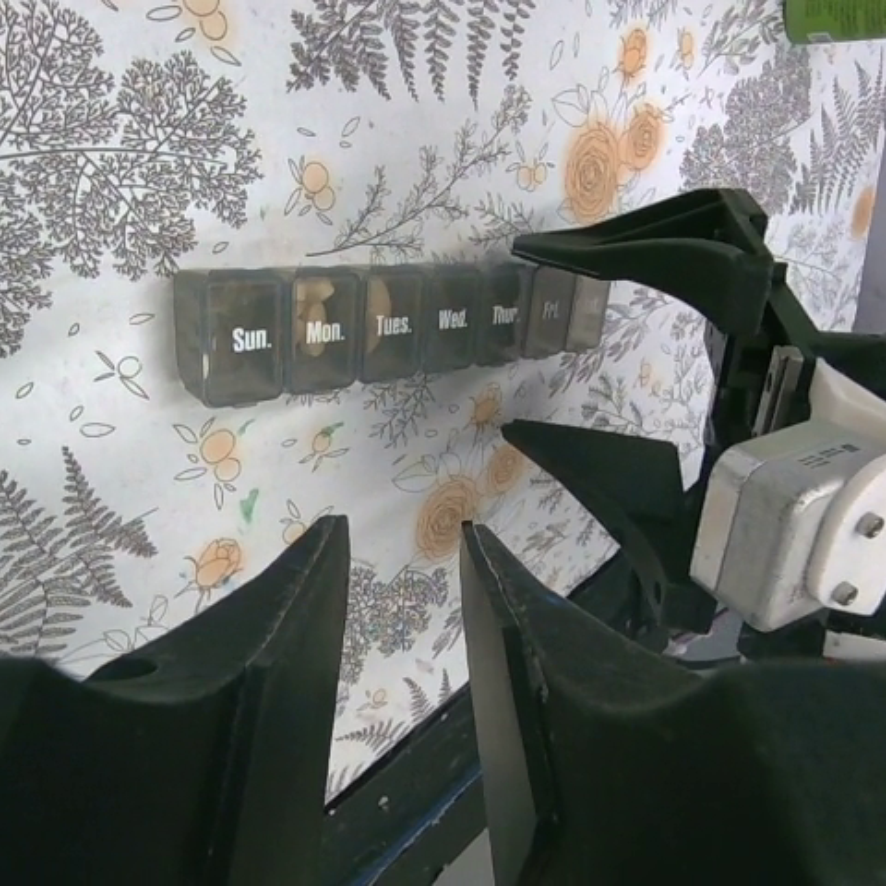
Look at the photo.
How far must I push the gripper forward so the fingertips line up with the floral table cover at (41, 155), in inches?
3.6
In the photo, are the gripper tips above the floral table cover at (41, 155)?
no
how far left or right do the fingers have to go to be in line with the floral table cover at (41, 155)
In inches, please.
3.7 to the left
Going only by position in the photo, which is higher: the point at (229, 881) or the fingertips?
the fingertips
